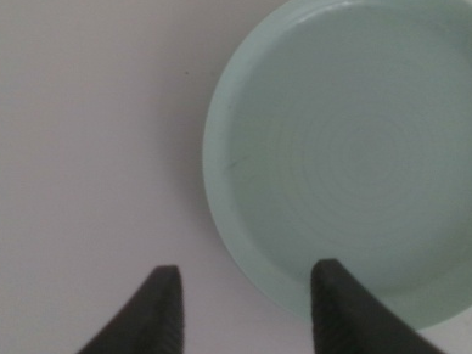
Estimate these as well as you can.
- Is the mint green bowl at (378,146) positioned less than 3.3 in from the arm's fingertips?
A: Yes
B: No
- B: No
